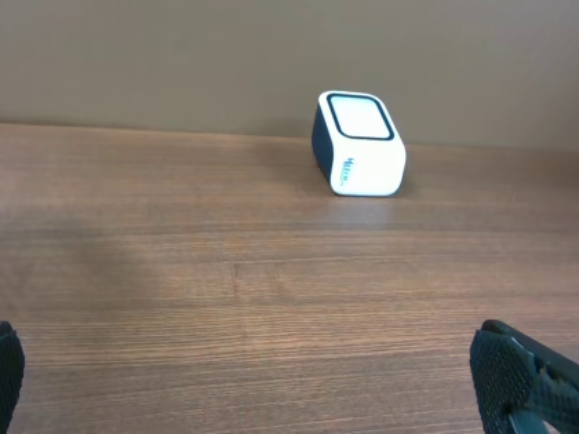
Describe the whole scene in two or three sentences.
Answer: A brown wood-grain surface fills most of the view, with a plain beige-grey wall behind it. A small boxy object with white and dark sides sits towards the back, right of centre. Dark gripper fingers poke in at the lower left and lower right edges.
Side offset from my fingertips to the point at pixel (361, 145)?
Answer: 122 mm to the right
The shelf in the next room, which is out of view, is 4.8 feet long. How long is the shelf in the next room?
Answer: 4.8 feet.
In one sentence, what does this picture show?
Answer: A small white and dark device with rounded corners sits near the back of a brown wooden surface, in front of a plain wall.
Project the fingertip-to-point at pixel (361, 145) vector onto the approach axis: how long is it?
Answer: about 399 mm
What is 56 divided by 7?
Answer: 56 divided by 7 is 8.
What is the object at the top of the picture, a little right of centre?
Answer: It is a small boxy object with a white front, dark sides and a dark outline around its top panel.
